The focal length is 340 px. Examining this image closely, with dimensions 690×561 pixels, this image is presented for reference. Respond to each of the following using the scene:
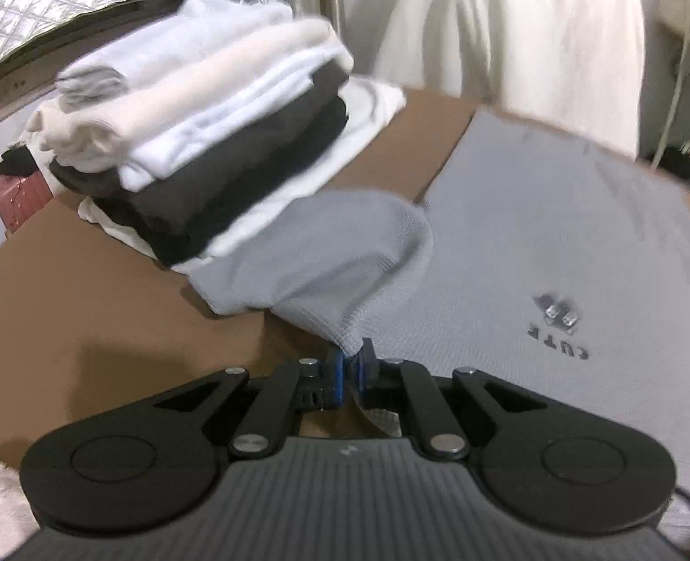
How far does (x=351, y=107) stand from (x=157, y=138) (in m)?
0.386

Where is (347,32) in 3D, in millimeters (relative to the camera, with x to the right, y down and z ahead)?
(7, -981, 1047)

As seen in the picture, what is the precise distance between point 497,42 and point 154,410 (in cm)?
98.3

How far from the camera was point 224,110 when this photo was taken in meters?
0.272

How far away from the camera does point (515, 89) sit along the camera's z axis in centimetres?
68.4

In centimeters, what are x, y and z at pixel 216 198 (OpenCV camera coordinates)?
(-11.5, -7.3, 27.5)

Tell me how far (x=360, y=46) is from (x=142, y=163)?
1167 millimetres

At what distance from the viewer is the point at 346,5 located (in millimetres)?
986

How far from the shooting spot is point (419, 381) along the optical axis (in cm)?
9.1

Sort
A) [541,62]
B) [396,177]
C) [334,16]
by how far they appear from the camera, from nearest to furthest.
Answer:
[396,177]
[541,62]
[334,16]

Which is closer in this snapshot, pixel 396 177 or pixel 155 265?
pixel 155 265

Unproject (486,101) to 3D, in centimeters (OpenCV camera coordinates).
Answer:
(39.1, -49.4, 76.4)

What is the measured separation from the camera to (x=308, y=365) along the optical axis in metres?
0.107

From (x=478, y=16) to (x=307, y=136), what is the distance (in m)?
0.722

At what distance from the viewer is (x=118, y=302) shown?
0.285 m

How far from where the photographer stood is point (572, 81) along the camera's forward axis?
622 millimetres

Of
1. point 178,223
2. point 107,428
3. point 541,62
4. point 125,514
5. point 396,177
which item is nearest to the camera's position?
point 125,514

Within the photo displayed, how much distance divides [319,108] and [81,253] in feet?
1.209

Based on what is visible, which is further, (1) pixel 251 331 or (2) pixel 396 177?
(2) pixel 396 177

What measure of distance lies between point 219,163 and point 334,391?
0.251m

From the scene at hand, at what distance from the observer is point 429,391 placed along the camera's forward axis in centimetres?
8.5

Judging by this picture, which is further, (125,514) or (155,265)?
(155,265)

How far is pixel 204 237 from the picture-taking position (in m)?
0.281
